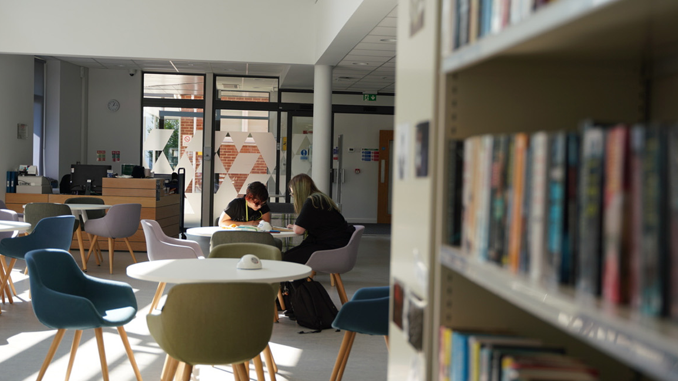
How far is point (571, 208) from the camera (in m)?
1.055
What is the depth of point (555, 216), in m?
1.086
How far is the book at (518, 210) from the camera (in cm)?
123.2
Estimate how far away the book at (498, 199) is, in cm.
132.1
